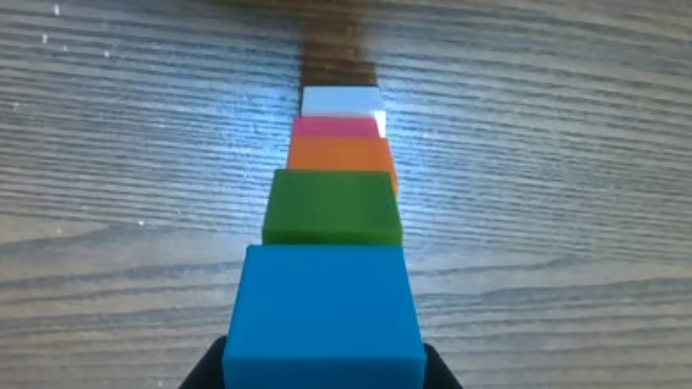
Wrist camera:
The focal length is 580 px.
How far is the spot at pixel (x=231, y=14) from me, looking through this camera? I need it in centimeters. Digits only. 18.5
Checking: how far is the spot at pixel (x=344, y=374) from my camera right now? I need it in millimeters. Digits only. 75
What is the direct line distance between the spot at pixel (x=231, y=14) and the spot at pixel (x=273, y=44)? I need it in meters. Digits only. 0.016
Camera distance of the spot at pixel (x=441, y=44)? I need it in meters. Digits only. 0.193
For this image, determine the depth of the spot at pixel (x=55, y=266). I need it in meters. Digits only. 0.224
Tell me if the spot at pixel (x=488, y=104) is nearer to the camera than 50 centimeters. Yes.
